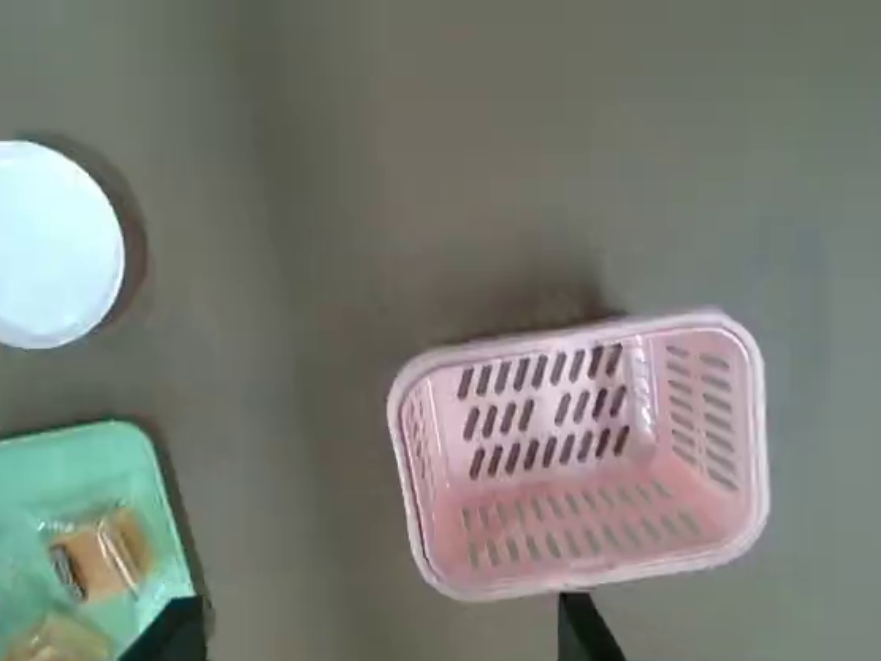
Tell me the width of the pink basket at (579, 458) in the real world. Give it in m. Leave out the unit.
0.273

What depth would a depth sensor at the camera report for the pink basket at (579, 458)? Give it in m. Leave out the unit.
0.613

